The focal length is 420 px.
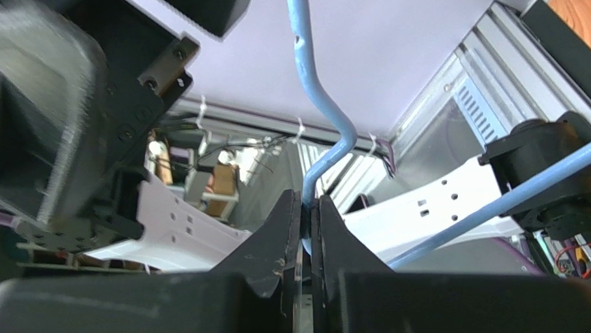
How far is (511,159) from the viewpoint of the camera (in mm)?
338

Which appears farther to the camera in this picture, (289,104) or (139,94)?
(289,104)

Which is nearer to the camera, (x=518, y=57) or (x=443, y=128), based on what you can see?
(x=518, y=57)

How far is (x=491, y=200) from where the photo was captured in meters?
0.33

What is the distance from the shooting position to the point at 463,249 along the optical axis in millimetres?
552

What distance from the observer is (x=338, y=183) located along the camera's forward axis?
89.4 cm

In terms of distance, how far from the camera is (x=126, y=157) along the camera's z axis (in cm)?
16.1

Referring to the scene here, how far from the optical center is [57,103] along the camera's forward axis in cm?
10.0

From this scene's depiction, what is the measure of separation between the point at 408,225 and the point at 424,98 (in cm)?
35.9

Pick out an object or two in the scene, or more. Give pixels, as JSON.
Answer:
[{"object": "blue wire", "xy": [311, 87]}]

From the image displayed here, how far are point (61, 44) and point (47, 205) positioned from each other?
0.06m

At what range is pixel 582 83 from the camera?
0.45 metres

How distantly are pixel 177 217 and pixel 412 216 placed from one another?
202 millimetres

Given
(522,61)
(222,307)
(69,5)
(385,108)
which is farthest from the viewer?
(385,108)

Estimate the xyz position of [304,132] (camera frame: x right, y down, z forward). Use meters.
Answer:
(0.016, -0.055, 0.680)

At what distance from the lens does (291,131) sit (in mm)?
671

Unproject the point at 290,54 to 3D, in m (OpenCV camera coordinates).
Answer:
(-0.006, -0.158, 0.589)

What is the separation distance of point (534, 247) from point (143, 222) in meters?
0.40
